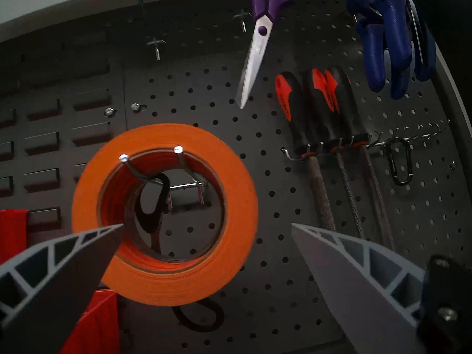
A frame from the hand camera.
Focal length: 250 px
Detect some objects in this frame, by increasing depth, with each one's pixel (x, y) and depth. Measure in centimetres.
- orange tape roll: [106, 193]; 15.5 cm
- black carabiner: [206, 302]; 26.3 cm
- file with red-black handle: [329, 131]; 27.2 cm
- file with red-black handle: [290, 95]; 28.3 cm
- file with red-black handle: [338, 84]; 28.8 cm

